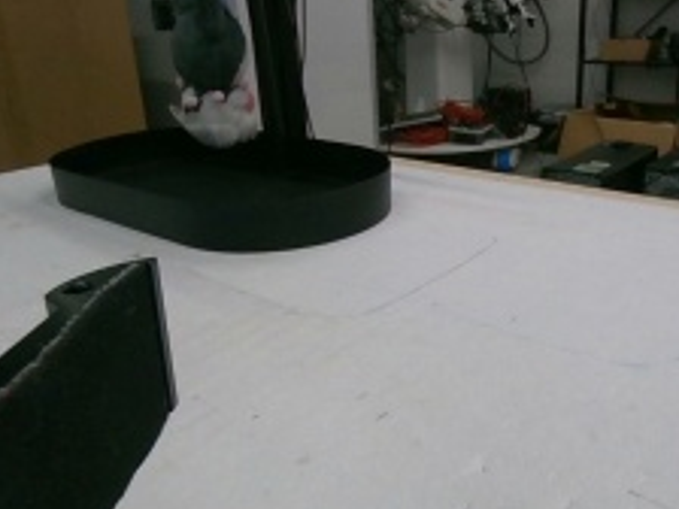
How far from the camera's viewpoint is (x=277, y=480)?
20.2cm

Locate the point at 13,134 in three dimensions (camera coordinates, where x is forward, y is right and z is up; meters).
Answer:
(1.976, -0.916, 0.340)

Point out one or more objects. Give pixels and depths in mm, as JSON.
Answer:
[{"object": "mouse toy", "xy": [210, 43], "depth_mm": 492}]

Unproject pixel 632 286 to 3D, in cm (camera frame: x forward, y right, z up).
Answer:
(30.5, 14.1, -1.5)

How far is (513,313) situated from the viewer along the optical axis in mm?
290

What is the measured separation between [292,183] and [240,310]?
224 millimetres

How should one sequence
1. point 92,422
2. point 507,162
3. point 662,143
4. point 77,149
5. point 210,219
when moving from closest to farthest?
point 92,422
point 210,219
point 77,149
point 662,143
point 507,162

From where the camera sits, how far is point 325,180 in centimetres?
52.1

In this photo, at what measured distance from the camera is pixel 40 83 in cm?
197.6

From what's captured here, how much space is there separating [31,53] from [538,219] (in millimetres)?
1901

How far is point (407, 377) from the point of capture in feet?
0.815

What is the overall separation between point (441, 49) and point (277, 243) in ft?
9.992

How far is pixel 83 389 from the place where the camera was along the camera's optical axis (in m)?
0.075

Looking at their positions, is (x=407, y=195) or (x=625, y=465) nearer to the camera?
(x=625, y=465)

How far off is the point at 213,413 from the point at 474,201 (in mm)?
268

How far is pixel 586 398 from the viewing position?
22.4 cm

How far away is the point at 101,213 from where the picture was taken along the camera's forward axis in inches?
18.49

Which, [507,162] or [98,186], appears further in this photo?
[507,162]
